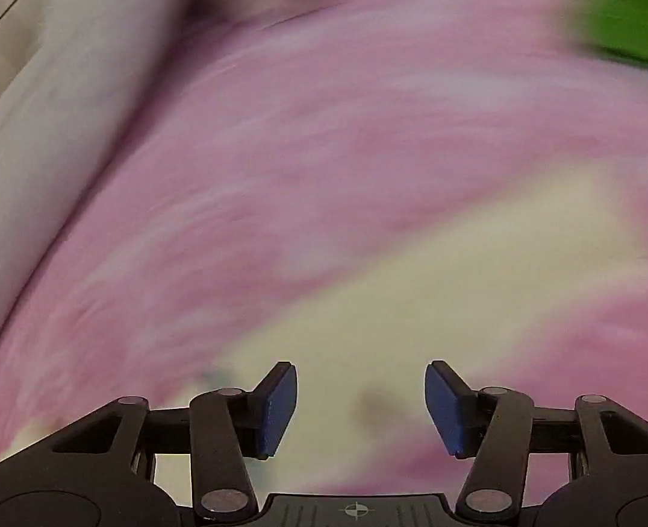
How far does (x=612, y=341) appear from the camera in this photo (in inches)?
6.05

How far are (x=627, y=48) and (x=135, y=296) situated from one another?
14.75 inches

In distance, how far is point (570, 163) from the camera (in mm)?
196

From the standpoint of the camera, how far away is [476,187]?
0.219 m

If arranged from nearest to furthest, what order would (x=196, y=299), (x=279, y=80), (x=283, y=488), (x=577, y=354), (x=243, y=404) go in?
(x=243, y=404) → (x=577, y=354) → (x=283, y=488) → (x=196, y=299) → (x=279, y=80)

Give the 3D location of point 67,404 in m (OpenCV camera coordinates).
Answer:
(-0.215, 0.116, 0.312)

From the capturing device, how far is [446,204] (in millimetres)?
224

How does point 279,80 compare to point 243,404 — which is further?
point 279,80

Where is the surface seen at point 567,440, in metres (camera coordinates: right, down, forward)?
(0.051, 0.038, 0.079)

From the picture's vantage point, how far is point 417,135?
0.831ft

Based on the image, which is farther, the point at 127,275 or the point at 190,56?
the point at 190,56

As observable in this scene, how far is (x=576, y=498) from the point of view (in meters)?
0.051

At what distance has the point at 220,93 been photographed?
1.250ft

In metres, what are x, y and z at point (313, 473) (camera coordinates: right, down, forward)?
(-0.006, 0.100, 0.196)

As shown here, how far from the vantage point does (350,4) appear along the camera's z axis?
1.155 ft

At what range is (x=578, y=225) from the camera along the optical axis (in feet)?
0.595

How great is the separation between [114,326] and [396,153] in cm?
24.4

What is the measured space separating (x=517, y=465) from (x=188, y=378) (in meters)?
0.231

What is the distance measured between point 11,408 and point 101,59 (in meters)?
0.379

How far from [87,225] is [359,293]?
31.7cm

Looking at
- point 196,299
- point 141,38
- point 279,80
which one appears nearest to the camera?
point 196,299

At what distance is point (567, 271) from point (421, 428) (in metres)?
0.095
